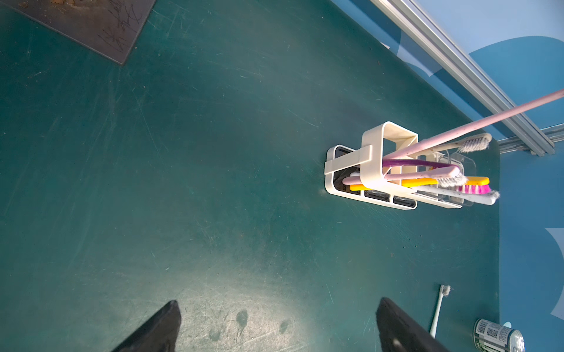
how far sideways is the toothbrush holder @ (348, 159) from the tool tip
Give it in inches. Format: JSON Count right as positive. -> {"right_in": 4.1}
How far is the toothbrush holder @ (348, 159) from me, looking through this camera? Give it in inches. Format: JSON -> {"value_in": 11.5}
